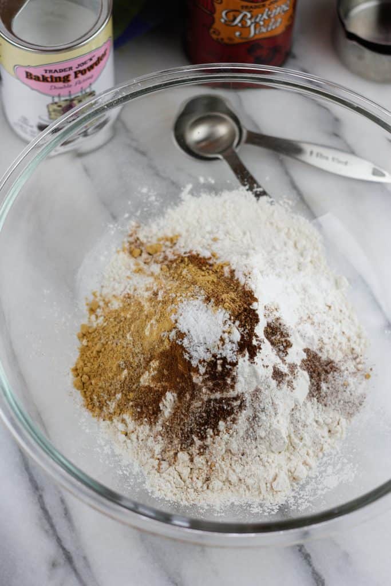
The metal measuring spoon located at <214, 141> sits 58 cm from the camera.
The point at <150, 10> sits 61 cm from the camera.
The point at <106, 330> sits 52 cm from the camera.
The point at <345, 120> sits 56 cm from the camera.
